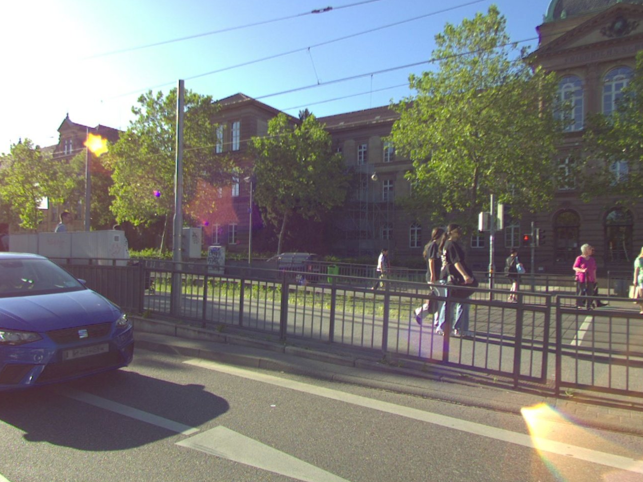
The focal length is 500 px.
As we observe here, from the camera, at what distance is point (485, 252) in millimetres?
51184

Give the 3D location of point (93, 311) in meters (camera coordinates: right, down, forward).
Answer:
(-2.62, 0.79, 5.43)

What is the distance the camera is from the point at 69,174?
53.9 m

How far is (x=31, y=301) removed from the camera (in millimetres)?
5066

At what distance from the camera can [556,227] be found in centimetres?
4576

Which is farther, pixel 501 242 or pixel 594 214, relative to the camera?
pixel 501 242

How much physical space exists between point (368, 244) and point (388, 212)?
518 centimetres

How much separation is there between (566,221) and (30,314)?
57.1 meters

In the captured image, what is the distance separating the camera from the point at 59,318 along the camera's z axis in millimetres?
4984

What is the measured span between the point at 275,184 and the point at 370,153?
27.4 meters

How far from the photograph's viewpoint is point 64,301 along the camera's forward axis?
542 centimetres

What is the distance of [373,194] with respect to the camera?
57073mm

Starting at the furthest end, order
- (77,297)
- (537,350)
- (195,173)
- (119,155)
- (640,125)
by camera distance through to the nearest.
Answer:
(195,173), (119,155), (640,125), (537,350), (77,297)

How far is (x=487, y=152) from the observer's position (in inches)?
970

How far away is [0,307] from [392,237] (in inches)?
2018

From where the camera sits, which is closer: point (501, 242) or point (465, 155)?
point (465, 155)

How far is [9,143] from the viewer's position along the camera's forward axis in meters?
24.8

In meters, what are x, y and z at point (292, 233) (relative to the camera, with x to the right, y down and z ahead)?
(-2.74, -0.71, 45.89)

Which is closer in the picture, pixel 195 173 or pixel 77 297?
pixel 77 297

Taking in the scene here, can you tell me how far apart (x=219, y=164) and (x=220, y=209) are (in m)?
8.45

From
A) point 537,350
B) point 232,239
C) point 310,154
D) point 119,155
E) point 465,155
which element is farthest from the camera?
point 232,239

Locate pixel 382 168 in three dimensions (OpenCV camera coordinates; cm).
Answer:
(656, -775, 5678)

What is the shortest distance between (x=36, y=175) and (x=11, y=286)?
26.1 metres
